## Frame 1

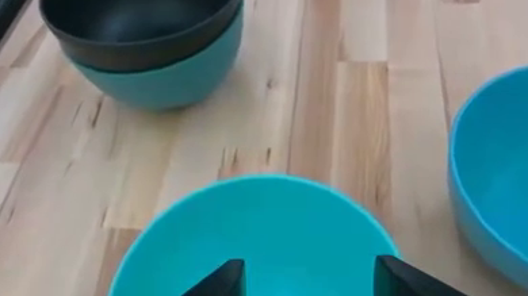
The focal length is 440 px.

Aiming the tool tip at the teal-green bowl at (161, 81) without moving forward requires 87 mm left and 28 mm up.
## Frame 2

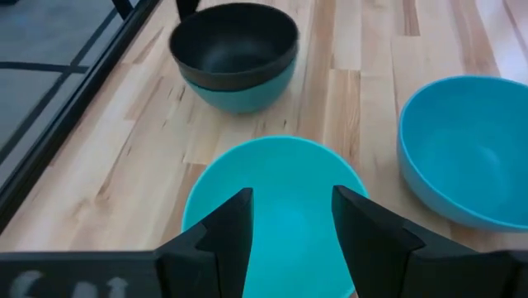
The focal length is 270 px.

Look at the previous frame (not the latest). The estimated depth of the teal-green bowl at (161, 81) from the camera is 319 mm.
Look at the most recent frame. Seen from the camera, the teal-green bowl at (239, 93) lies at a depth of 301 mm.
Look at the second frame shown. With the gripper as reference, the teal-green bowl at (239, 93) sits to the left.
